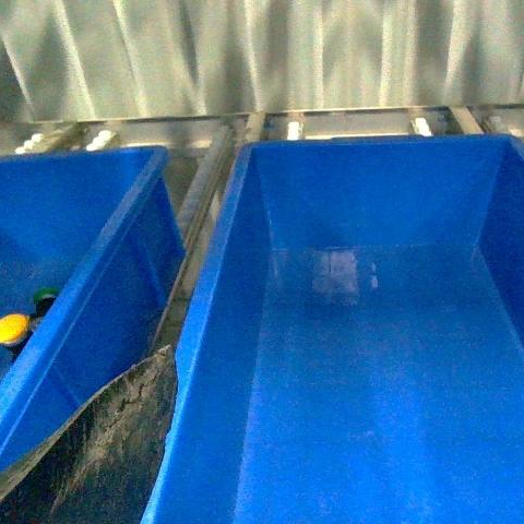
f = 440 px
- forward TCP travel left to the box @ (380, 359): 12 inches
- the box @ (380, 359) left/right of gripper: Right
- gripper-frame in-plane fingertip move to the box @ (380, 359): Right 3 inches and down 11 inches
